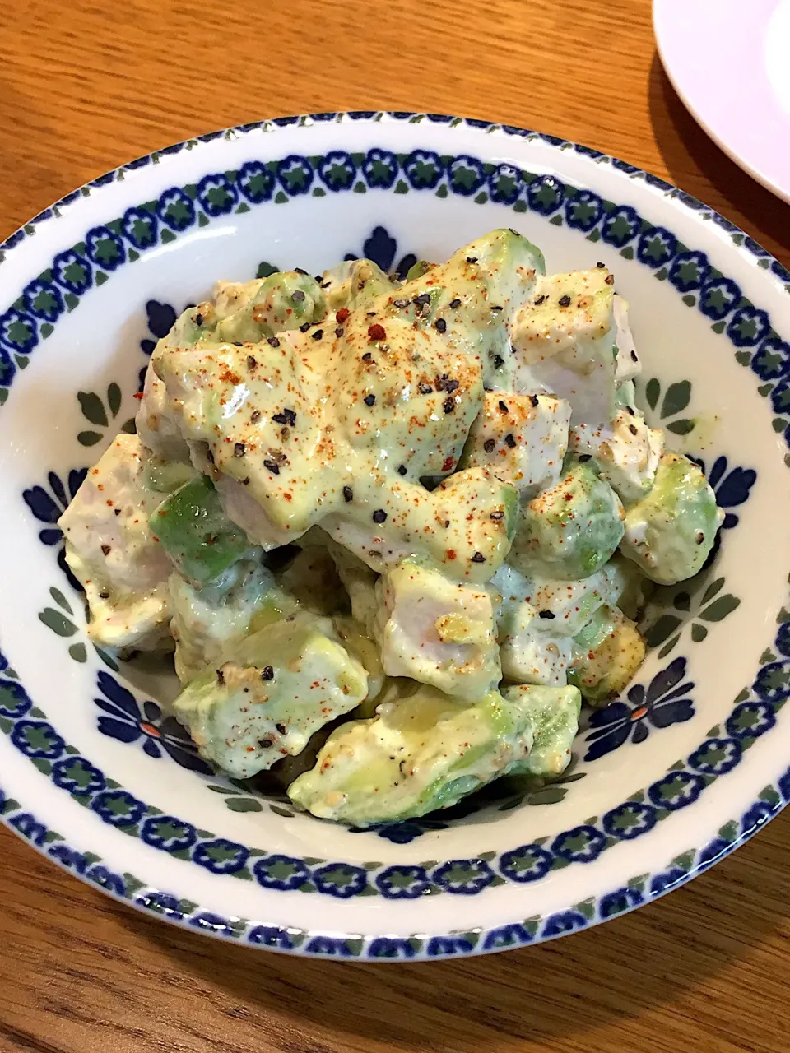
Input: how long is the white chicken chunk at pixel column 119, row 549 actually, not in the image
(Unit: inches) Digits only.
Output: 1.5
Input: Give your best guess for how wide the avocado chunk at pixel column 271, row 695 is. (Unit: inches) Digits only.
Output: 0.8
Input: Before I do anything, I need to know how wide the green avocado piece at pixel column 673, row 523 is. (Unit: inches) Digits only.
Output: 0.7
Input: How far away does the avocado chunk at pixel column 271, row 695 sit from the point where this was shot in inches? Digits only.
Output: 8.7
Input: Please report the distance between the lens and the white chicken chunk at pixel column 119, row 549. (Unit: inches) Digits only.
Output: 9.7
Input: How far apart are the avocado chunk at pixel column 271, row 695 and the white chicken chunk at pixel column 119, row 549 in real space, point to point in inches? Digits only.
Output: 1.8
